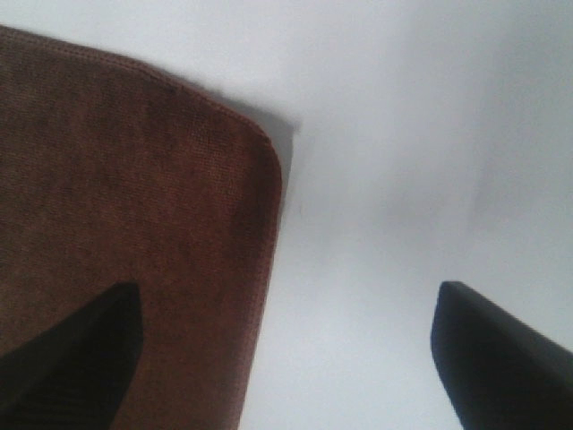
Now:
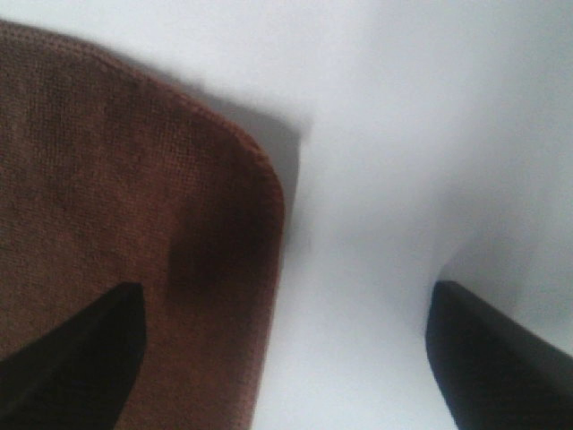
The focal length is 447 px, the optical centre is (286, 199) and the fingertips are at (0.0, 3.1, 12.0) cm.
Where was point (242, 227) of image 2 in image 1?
[250, 197]
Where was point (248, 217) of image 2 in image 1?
[255, 188]
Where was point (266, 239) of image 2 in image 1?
[266, 207]
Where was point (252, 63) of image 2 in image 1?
[260, 74]
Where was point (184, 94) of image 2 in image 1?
[209, 97]
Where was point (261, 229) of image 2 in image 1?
[263, 199]
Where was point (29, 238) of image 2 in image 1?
[78, 211]
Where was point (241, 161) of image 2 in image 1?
[249, 146]
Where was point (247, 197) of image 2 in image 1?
[255, 172]
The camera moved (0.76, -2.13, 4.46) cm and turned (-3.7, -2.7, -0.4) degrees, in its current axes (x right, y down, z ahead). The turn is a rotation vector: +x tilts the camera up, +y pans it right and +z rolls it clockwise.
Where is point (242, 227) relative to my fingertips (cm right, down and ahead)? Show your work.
Same point in image 1: (250, 197)
Lens distortion: small
Corrected for the turn = (250, 197) rotated by (3.7, 2.7, 0.4) degrees = (271, 168)
Disparity in y = 168 − 227 = -59 px
Pixels from centre = 168 − 199 = -31 px
Depth = (focal length × move down − pixels from centre × move ahead) / disparity = (447 × (-2.13) − (-31) × 4.46) / (-59) = (-952.11 − (-138.26)) / (-59) = -813.85 / (-59) = 13.8 cm
Right of the camera = (x − centre x) × depth / focal length = (242 − 286) × 13.8 / 447 = -1.4 cm
Down from the camera = (y − centre y) × depth / focal length = (227 − 199) × 13.8 / 447 = 0.9 cm
Offset = (right, down, depth) − fingertips = (-1.4, 0.9, 13.8) − (0.0, 3.1, 12.0) = (-1.4, -2.2, 1.8) cm
Between the fingers? no
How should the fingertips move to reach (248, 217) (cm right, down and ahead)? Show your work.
Same point in image 1: (255, 188)
Lens distortion: small
Corrected for the turn = (255, 188) rotated by (3.7, 2.7, 0.4) degrees = (276, 159)
Disparity in y = 159 − 217 = -58 px
Pixels from centre = 159 − 199 = -40 px
Depth = (focal length × move down − pixels from centre × move ahead) / disparity = (447 × (-2.13) − (-40) × 4.46) / (-58) = (-952.11 − (-178.4)) / (-58) = -773.71 / (-58) = 13.3 cm
Right of the camera = (x − centre x) × depth / focal length = (248 − 286) × 13.3 / 447 = -1.1 cm
Down from the camera = (y − centre y) × depth / focal length = (217 − 199) × 13.3 / 447 = 0.5 cm
Offset = (right, down, depth) − fingertips = (-1.1, 0.5, 13.3) − (0.0, 3.1, 12.0) = (-1.1, -2.6, 1.3) cm
Between the fingers? no
